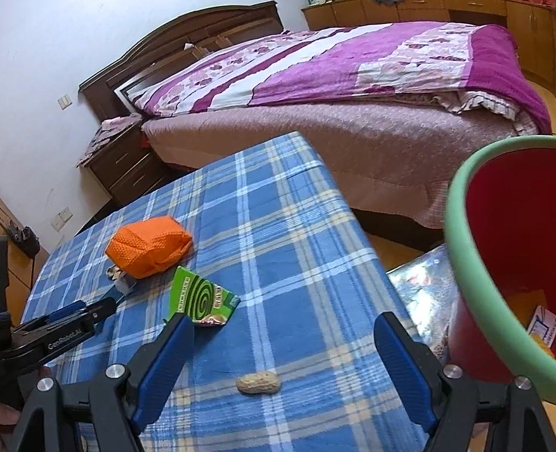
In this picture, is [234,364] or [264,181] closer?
[234,364]

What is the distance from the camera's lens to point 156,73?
5.562 ft

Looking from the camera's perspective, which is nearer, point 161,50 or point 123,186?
point 123,186

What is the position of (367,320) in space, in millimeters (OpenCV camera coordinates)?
(58, 60, 163)

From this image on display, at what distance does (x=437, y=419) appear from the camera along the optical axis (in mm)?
52

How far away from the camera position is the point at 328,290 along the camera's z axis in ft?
0.623

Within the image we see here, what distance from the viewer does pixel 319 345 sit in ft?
0.532

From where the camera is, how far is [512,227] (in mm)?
236

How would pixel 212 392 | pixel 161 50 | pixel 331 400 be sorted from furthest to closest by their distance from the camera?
pixel 161 50
pixel 212 392
pixel 331 400

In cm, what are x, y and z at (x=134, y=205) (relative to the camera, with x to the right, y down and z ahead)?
(-24.2, -3.7, 42.0)

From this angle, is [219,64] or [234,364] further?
[219,64]

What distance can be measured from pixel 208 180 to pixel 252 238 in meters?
0.163

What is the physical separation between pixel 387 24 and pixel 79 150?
93.69 inches

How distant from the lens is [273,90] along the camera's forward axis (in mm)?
855

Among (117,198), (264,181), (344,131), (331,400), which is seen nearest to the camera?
(331,400)

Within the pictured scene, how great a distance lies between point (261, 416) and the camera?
0.138m

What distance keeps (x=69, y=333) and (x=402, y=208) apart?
0.724 metres

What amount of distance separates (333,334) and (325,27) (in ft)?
11.438

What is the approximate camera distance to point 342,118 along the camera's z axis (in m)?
0.647

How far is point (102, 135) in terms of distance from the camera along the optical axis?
57.55 inches

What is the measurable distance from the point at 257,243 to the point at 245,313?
0.072m

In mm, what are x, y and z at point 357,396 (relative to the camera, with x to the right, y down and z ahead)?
(45, 96, 130)

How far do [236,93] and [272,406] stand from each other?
3.627 feet
